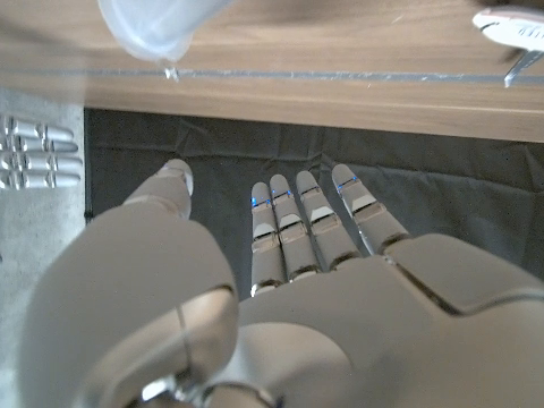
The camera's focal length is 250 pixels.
<question>Camera-to-spot at pixel <150, 105> range (inches)?</question>
<answer>25.2 inches</answer>
<question>Of the spot at pixel <460, 188> and the spot at pixel <320, 84>, which one is farther from the camera?</question>
<answer>the spot at pixel <460, 188></answer>
<question>nearer the camera? the spot at pixel <528, 138> or the spot at pixel <118, 192></question>
<answer>the spot at pixel <528, 138></answer>
<question>Determine whether the spot at pixel <33, 203> or the spot at pixel <291, 101> is closer to the camera.</question>
<answer>the spot at pixel <291, 101></answer>
